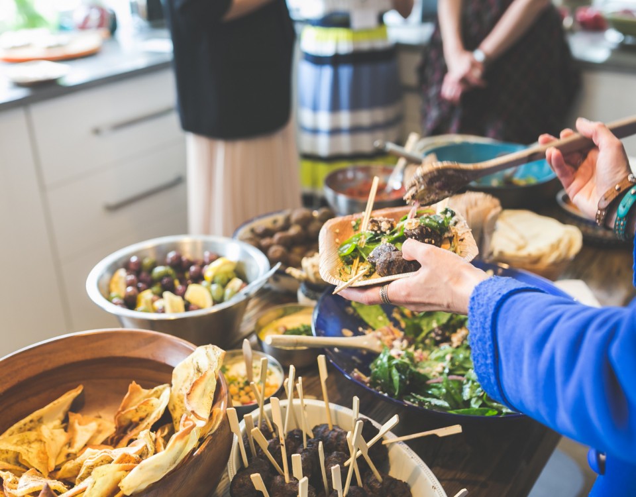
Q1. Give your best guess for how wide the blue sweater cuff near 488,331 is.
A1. 0.123 m, roughly.

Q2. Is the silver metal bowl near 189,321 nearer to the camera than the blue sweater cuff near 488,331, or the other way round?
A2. The blue sweater cuff.

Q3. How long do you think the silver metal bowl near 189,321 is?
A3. About 0.254 m.

